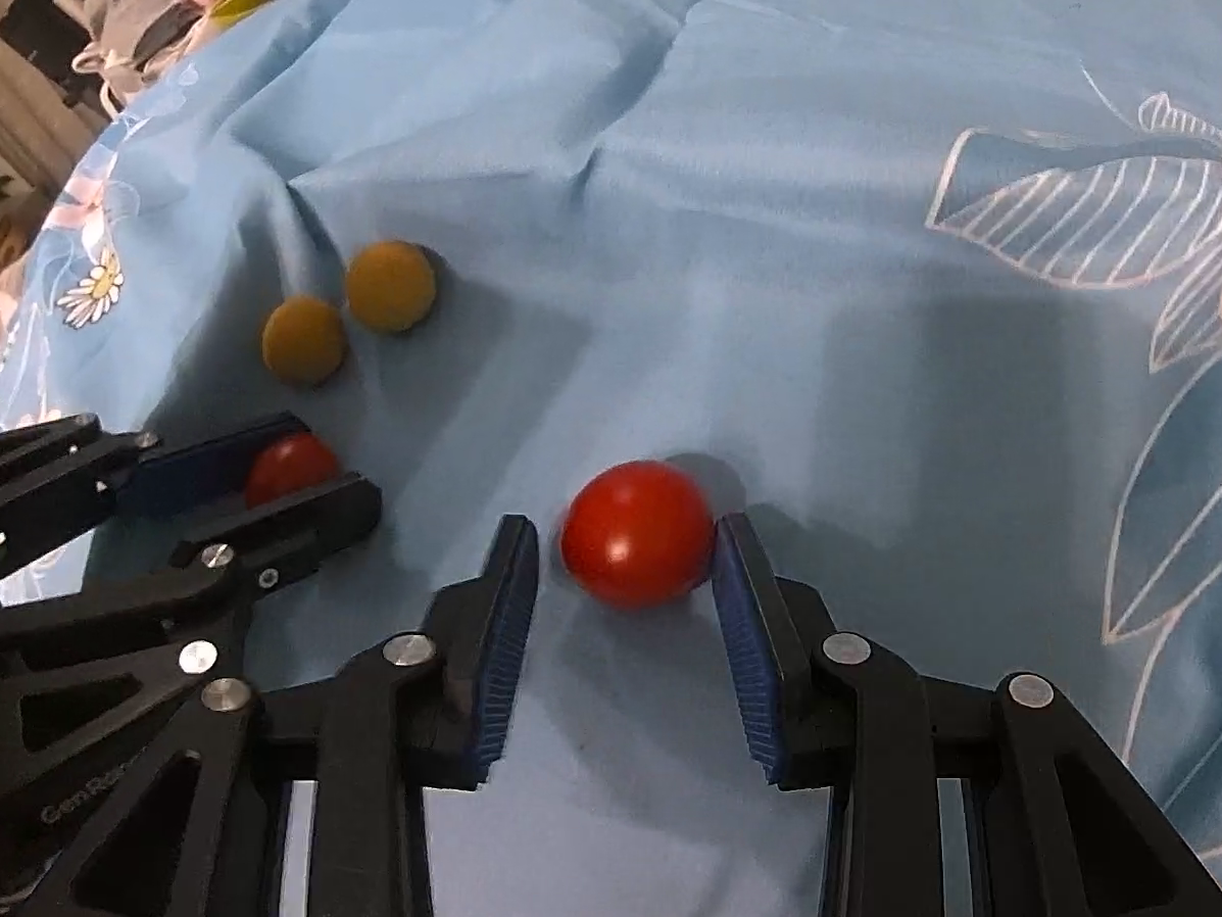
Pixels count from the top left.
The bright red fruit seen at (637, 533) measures 3 centimetres across.
